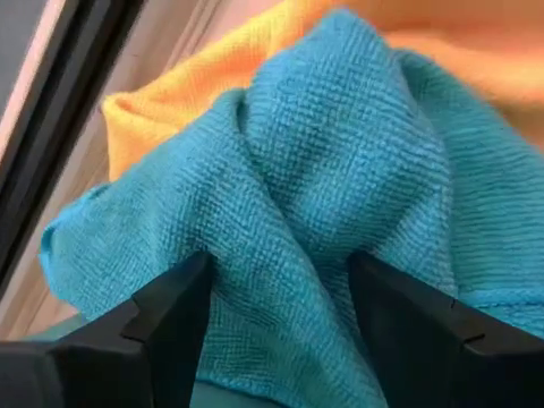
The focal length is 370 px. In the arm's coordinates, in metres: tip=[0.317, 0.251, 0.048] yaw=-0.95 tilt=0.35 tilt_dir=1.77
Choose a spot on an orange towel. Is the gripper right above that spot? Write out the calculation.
Orange towel: at (525, 49)
Where the gripper would land: (285, 271)
Gap right in the picture ~ 0.063 m
Gap up in the picture ~ 0.064 m
Picture right, in the arm's axes = (cos(yaw), sin(yaw)) = (cos(-0.95), sin(-0.95)) = (0.582, -0.813)
Picture up, in the arm's axes = (-sin(yaw), cos(yaw)) = (0.813, 0.582)
Move = gap right * picture right + gap up * picture up = 0.063 * (0.582, -0.813) + 0.064 * (0.813, 0.582) = (0.089, -0.014) m
Target = tip + move = (0.317, 0.251) + (0.089, -0.014) = (0.406, 0.237) m
Distance to move = sqrt(0.089**2 + (-0.014)**2) = 0.090 m
Lined up (within 0.02 m)? 0.090 >= 0.02, so no
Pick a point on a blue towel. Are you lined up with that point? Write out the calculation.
Blue towel: at (338, 159)
Where the gripper would land: (285, 271)
Gap right in the picture ~ 0.016 m
Gap up in the picture ~ 0.034 m
Picture right, in the arm's axes = (cos(yaw), sin(yaw)) = (cos(-0.95), sin(-0.95)) = (0.582, -0.813)
Picture up, in the arm's axes = (-sin(yaw), cos(yaw)) = (0.813, 0.582)
Move = gap right * picture right + gap up * picture up = 0.016 * (0.582, -0.813) + 0.034 * (0.813, 0.582) = (0.037, 0.007) m
Target = tip + move = (0.317, 0.251) + (0.037, 0.007) = (0.354, 0.258) m
Distance to move = sqrt(0.037**2 + 0.007**2) = 0.038 m
Lined up (within 0.02 m)? 0.038 >= 0.02, so no
